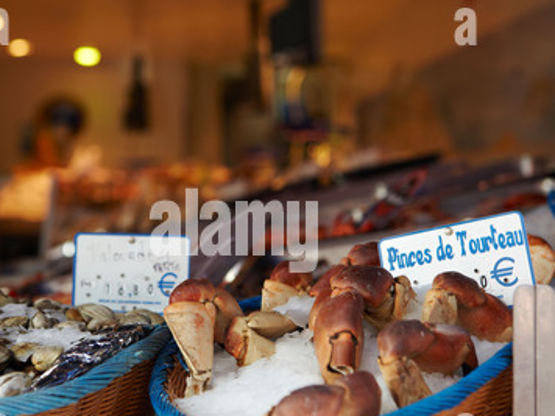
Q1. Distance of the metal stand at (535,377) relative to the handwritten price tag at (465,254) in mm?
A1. 228

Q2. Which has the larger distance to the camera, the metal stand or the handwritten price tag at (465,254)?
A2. handwritten price tag

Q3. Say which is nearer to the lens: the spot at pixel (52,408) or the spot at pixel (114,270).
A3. spot at pixel (52,408)

